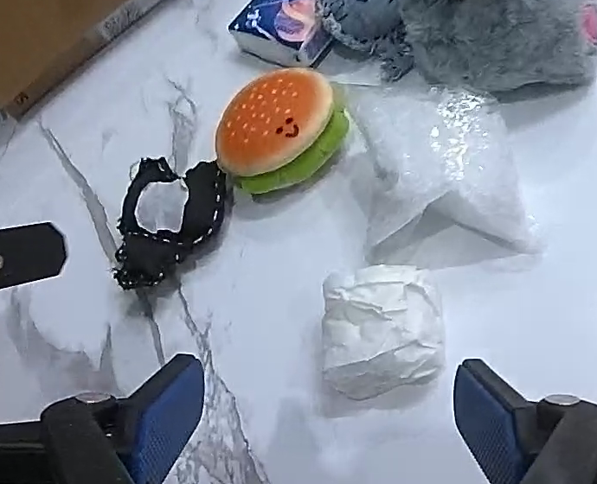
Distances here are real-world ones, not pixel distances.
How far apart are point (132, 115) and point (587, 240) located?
25.3cm

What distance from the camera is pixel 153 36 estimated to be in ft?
1.272

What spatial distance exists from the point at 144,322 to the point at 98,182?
3.74 inches

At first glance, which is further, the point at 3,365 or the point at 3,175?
the point at 3,175

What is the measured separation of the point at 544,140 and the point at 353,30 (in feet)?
0.353

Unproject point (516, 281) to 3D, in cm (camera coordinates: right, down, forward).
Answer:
(8.5, 1.6, 24.1)

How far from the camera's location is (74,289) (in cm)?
31.4

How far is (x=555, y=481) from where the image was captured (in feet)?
0.232

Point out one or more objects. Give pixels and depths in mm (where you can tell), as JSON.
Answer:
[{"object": "burger plush", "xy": [282, 130], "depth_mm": 271}, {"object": "clear plastic bag", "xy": [445, 180]}, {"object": "crumpled white wad", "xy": [380, 331], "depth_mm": 220}, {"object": "small grey plush", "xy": [358, 3], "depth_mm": 300}, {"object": "black lace scrunchie", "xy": [172, 220]}]

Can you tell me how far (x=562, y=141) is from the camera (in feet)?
0.855

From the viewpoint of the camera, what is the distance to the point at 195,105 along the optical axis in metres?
0.344

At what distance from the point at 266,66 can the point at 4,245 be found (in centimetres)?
20.3

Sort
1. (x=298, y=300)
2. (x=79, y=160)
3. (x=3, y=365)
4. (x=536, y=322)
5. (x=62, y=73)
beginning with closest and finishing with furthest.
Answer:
1. (x=536, y=322)
2. (x=298, y=300)
3. (x=3, y=365)
4. (x=79, y=160)
5. (x=62, y=73)

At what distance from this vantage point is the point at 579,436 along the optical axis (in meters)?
0.082

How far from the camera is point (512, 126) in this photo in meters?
0.272

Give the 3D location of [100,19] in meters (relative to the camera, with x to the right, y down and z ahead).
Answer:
(-0.123, -0.136, 0.370)

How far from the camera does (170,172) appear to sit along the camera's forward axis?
312 mm

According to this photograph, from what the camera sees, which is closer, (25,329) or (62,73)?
(25,329)
